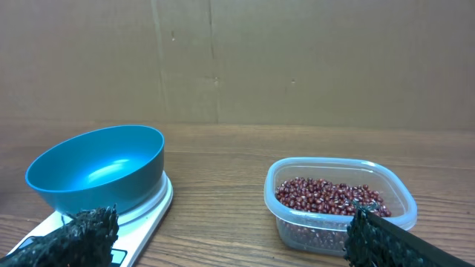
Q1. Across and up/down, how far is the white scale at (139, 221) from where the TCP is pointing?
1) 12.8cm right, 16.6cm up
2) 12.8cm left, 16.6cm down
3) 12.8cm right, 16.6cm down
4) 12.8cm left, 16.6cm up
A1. 2

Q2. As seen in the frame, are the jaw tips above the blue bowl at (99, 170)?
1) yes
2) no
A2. 2

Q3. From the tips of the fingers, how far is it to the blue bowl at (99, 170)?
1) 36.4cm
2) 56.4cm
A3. 1

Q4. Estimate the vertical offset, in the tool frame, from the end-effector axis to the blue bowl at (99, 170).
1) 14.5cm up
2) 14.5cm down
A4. 2

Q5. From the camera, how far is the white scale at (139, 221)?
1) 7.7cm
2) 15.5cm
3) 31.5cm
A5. 3

